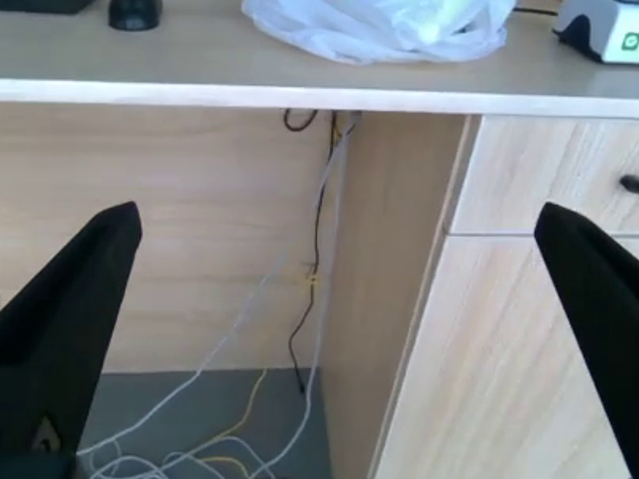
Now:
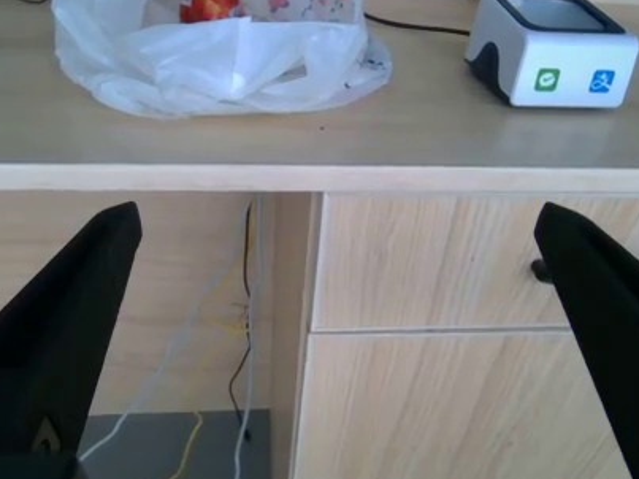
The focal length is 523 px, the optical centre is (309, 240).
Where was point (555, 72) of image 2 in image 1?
[638, 35]
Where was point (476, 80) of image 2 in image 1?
[567, 45]
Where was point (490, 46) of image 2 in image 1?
[581, 18]
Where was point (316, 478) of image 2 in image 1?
[423, 377]
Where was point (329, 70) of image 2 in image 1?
[496, 23]
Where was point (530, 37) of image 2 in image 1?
[621, 7]
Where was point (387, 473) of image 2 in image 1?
[480, 372]
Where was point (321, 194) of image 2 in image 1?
[478, 116]
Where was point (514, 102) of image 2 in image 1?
[605, 59]
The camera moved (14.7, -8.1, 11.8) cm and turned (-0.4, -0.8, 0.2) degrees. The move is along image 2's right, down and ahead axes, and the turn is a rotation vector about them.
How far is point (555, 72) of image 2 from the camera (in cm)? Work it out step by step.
In image 1: (638, 35)
Lens distortion: small
Corrected for the turn = (638, 35) rotated by (0.4, 0.8, -0.2) degrees = (648, 28)
Parallax in x = 648 - 555 = 93 px
Pixels from centre = 648 - 309 = 339 px
Depth = (focal length × move right - pixels from centre × move ahead) / parallax = (523 × 14.7 - 339 × 11.8) / 93 = (7688.1 - 4000.2) / 93 = 3687.9 / 93 = 39.7 cm
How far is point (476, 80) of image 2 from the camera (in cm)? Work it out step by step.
In image 1: (567, 45)
Lens distortion: small
Corrected for the turn = (567, 45) rotated by (0.4, 0.8, -0.2) degrees = (576, 39)
Parallax in x = 576 - 476 = 100 px
Pixels from centre = 576 - 309 = 267 px
Depth = (focal length × move right - pixels from centre × move ahead) / parallax = (523 × 14.7 - 267 × 11.8) / 100 = (7688.1 - 3150.6) / 100 = 4537.5 / 100 = 45.4 cm
